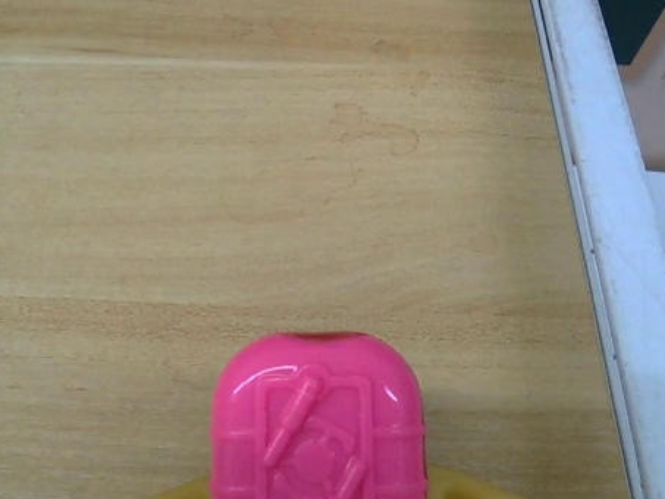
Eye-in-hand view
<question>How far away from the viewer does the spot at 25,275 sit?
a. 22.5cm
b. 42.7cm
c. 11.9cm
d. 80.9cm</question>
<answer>c.</answer>
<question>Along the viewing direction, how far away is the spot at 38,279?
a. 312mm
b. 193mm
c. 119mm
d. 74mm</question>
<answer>c.</answer>
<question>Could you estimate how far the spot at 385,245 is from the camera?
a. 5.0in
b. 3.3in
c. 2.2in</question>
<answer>a.</answer>
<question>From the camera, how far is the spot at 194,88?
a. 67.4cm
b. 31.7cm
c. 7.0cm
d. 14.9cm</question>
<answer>d.</answer>
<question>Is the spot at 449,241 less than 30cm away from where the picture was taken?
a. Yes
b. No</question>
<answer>a.</answer>
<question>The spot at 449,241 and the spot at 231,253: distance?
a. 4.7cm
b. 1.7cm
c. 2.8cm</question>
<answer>a.</answer>
